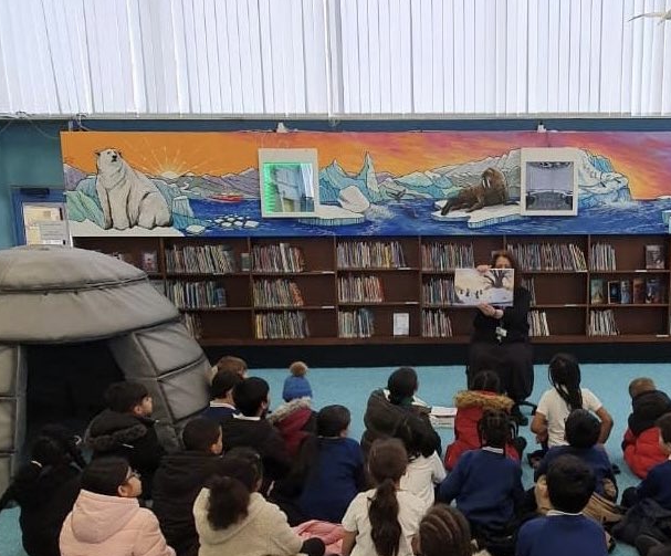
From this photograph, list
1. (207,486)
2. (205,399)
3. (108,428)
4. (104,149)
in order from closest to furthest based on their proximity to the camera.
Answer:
(207,486), (108,428), (205,399), (104,149)

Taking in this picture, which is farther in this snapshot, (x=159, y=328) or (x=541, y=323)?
(x=541, y=323)

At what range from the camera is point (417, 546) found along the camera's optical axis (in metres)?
2.21

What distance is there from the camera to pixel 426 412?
155 inches

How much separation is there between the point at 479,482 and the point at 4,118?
663 centimetres

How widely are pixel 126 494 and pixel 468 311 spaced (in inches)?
197

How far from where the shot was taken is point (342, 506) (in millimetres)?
3029

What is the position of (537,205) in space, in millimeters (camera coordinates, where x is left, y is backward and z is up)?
(-2150, -6296, 776)

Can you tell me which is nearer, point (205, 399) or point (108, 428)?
point (108, 428)

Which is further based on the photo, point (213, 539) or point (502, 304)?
point (502, 304)

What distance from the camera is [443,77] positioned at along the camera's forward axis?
270 inches

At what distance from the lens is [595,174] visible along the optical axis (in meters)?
6.26

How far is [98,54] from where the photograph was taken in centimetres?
671

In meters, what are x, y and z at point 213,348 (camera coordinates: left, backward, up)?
(1.40, -6.64, -0.81)

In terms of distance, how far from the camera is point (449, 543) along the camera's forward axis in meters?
1.76

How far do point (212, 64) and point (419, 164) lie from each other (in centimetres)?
270

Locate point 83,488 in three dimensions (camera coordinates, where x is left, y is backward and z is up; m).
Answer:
(1.00, -2.27, -0.83)

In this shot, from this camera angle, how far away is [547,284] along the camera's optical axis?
6.68m

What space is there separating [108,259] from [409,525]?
9.98 ft

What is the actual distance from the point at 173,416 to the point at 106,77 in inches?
180

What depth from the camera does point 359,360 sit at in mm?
6606

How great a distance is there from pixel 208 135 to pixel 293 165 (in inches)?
37.9

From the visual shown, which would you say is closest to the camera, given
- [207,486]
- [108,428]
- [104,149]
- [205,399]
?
[207,486]
